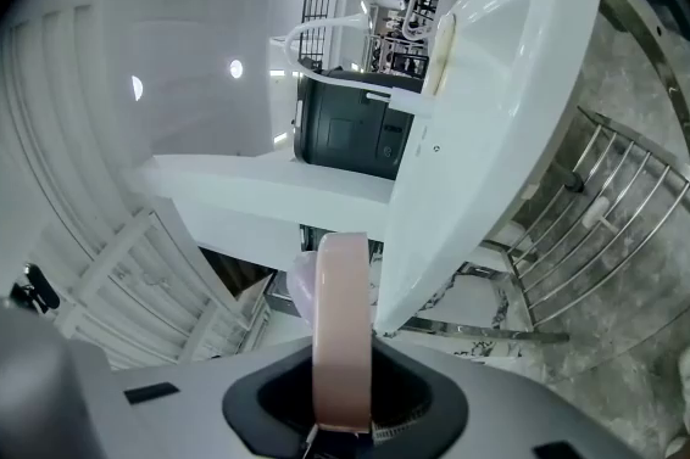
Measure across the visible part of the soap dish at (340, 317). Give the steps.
Actual span ≈ 2.7 cm
Opposite edges: (312, 332), (371, 332)
Span in pixels = 371 − 312 = 59 px
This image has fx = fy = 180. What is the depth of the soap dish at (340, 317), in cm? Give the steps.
Depth = focal length × actual span / span in pixels = 180 × 2.7 / 59 = 8.2 cm
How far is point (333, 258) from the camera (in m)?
0.094
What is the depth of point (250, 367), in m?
0.065
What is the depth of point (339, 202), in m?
0.764
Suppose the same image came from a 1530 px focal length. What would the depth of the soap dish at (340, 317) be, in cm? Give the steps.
Depth = focal length × actual span / span in pixels = 1530 × 2.7 / 59 = 70.0 cm
